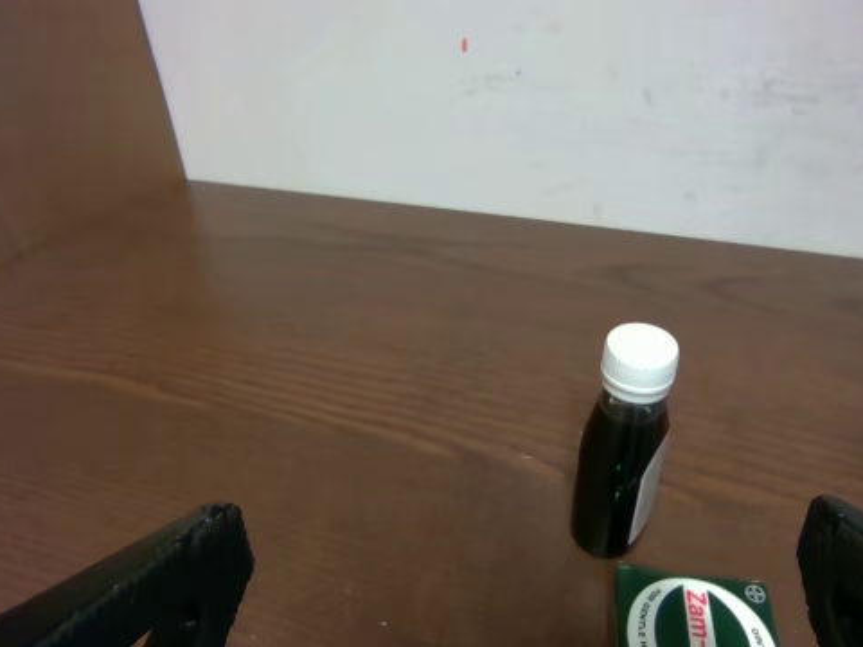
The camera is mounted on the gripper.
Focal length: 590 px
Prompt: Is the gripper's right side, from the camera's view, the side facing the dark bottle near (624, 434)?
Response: yes

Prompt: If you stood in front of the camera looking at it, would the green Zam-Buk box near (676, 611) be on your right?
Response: no

